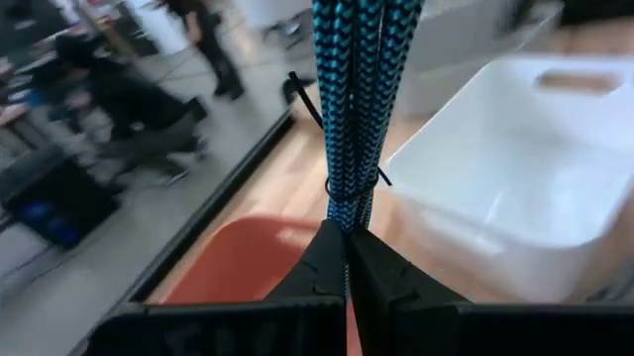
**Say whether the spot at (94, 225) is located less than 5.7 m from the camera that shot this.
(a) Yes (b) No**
(a)

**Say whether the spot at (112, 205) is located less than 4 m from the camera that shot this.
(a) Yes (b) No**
(a)

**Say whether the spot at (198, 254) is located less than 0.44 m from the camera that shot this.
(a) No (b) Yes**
(b)

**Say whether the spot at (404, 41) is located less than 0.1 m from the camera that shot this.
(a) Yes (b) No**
(a)

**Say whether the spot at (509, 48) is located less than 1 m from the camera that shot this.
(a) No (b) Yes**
(b)

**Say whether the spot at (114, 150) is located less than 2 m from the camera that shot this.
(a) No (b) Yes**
(a)

